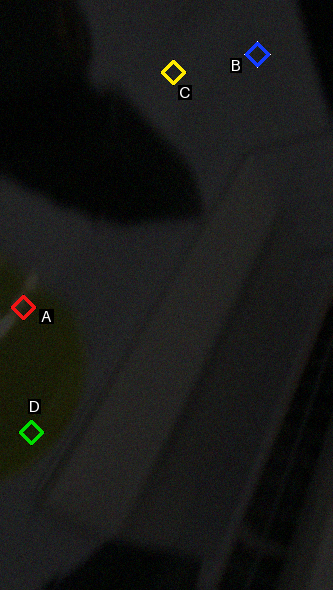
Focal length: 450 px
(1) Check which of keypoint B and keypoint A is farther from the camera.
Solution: keypoint B
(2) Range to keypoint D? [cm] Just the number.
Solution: 24.1
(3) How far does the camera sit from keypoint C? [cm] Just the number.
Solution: 41.4
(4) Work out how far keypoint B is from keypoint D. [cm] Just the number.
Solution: 47.3
